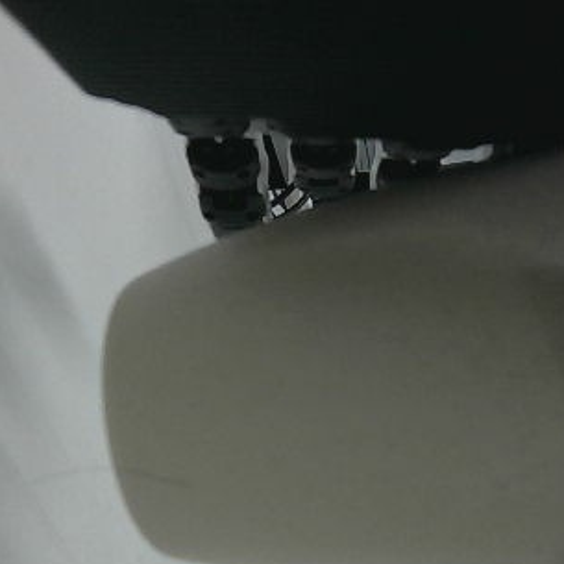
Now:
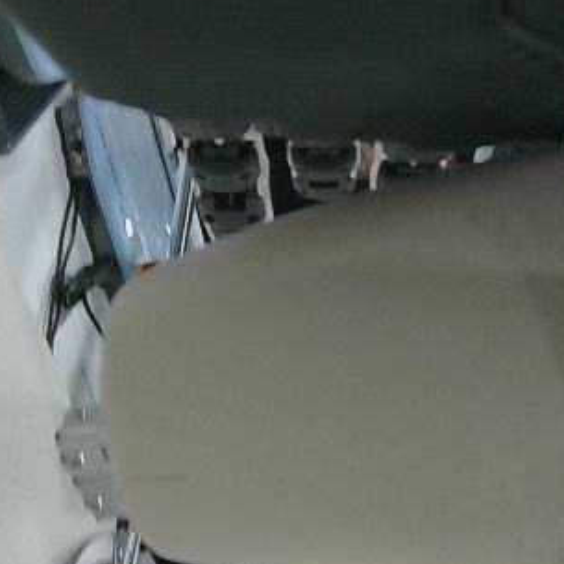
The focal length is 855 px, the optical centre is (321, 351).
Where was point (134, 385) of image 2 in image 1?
moved
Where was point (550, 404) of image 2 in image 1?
moved
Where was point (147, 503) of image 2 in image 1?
moved
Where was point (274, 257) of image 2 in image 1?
moved
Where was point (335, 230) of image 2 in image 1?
moved
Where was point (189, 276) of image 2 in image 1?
moved
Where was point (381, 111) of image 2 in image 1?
on the gripper
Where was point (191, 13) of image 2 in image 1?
on the gripper
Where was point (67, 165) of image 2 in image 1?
out of view
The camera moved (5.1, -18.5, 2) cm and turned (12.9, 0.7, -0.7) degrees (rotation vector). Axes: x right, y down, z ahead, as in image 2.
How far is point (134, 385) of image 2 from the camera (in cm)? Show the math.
Match in image 1: it moved, so can't triangulate
Estimated depth ~ 13.0 cm
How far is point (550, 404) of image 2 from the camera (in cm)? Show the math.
Match in image 1: it moved, so can't triangulate
Estimated depth ~ 10.5 cm
